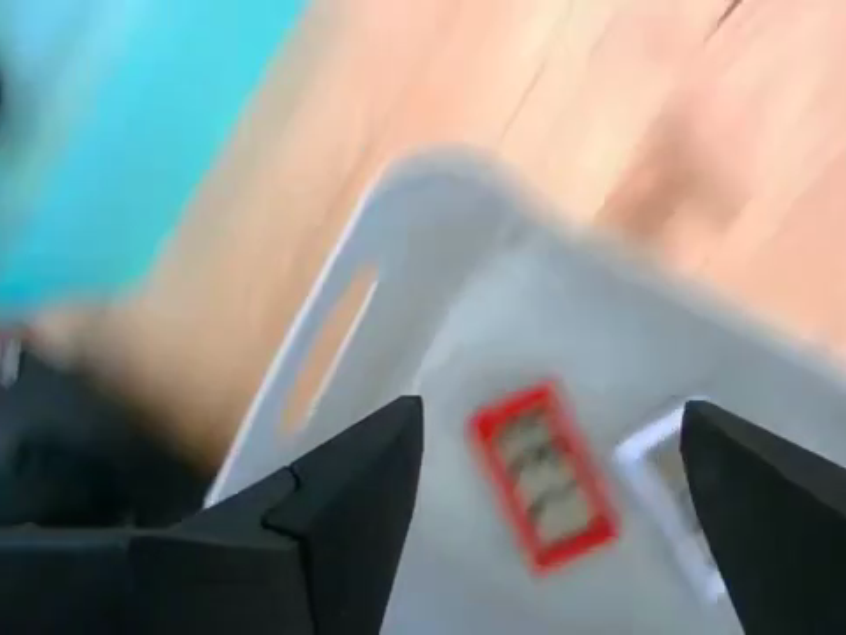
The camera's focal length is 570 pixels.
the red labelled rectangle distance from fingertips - 11.3cm
